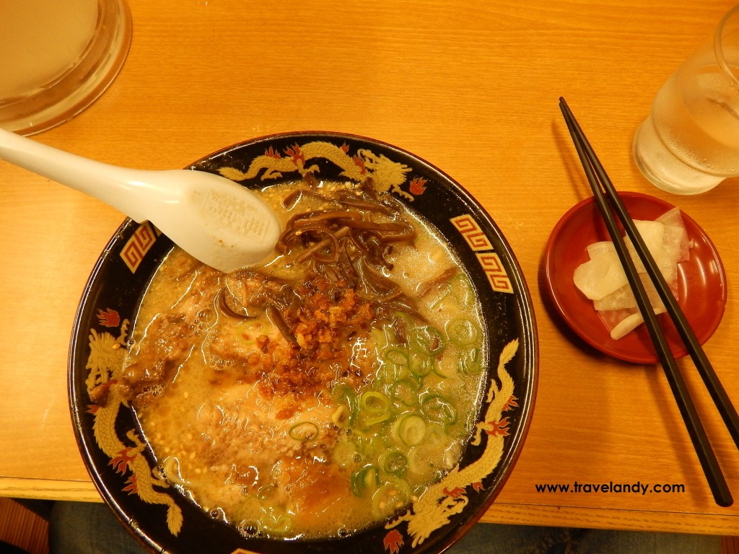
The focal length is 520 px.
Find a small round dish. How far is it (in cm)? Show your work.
Position in the image: (690, 280)
Opposite edges: (545, 251), (722, 310)
Apparent span = √((722 - 545)² + (310 - 251)²) = 187 px
True span ≈ 10.0 cm
Depth = focal length × true span / apparent span = 520 × 10.0 / 187 = 27.8 cm
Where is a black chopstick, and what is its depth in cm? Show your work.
Position in the image: (651, 317)
Opposite edges: (562, 98), (731, 503)
Apparent span = √((731 - 562)² + (503 - 98)²) = 439 px
True span ≈ 20.9 cm
Depth = focal length × true span / apparent span = 520 × 20.9 / 439 = 24.8 cm
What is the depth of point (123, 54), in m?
0.322
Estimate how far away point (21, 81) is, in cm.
28.8
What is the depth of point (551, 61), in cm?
32.4
